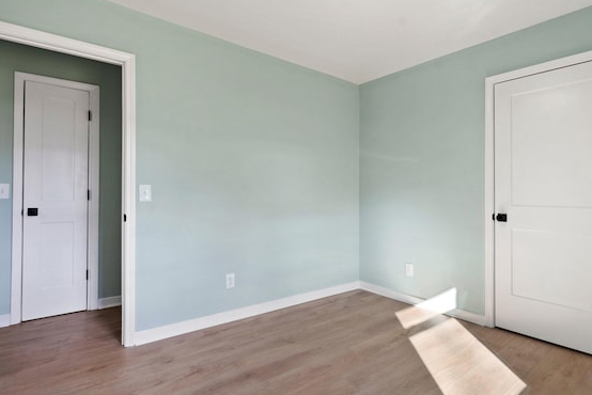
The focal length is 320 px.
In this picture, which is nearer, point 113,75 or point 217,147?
point 217,147

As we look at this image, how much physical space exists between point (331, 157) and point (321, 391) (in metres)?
2.48

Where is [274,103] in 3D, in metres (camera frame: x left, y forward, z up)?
(0.21, 3.22, 0.96)

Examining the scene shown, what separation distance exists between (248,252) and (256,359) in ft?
3.40

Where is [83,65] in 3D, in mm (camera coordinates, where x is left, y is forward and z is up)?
(2140, 3312, 1337)

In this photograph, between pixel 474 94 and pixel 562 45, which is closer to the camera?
pixel 562 45

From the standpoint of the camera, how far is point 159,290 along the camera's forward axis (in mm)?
2576

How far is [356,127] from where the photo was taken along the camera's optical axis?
3.95m

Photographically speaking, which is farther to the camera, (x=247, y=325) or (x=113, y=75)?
(x=113, y=75)

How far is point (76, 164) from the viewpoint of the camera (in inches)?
129

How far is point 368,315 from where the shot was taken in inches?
119

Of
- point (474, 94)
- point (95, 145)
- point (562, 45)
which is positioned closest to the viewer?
point (562, 45)

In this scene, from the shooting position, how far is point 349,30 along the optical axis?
2.65 metres

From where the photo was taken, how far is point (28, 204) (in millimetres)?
3028

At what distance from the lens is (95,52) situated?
233cm

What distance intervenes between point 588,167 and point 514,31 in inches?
49.1

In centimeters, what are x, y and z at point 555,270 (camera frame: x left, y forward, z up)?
(-200, 235, -56)

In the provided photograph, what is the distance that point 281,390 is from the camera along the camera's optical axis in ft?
6.16

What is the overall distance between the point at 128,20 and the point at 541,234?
11.8ft

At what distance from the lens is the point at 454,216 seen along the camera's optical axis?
2.96 meters

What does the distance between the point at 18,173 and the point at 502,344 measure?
437cm

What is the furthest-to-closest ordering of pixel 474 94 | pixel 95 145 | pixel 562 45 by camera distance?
1. pixel 95 145
2. pixel 474 94
3. pixel 562 45

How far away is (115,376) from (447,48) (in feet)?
12.1
